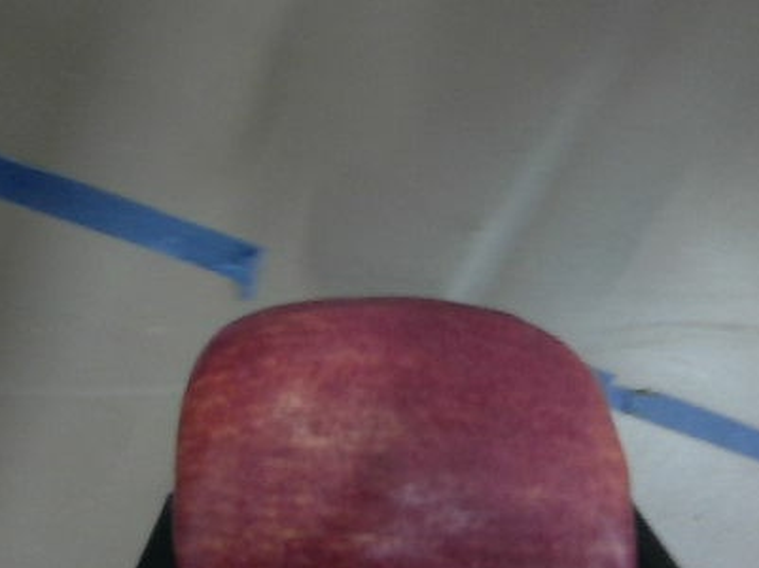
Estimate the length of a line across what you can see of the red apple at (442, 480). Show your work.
True size ≈ 6.8 cm
Edge pixels: (176, 480), (627, 480)
Size in pixels = 627 - 176 = 451 px
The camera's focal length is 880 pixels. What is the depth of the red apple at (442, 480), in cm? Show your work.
Depth = focal length × true size / size in pixels = 880 × 6.8 / 451 = 13.3 cm
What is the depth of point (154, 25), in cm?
16.9
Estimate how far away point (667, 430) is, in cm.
23.0
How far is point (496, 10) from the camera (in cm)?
17.9
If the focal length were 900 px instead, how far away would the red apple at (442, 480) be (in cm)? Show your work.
Depth = focal length × true size / size in pixels = 900 × 6.8 / 451 = 13.6 cm
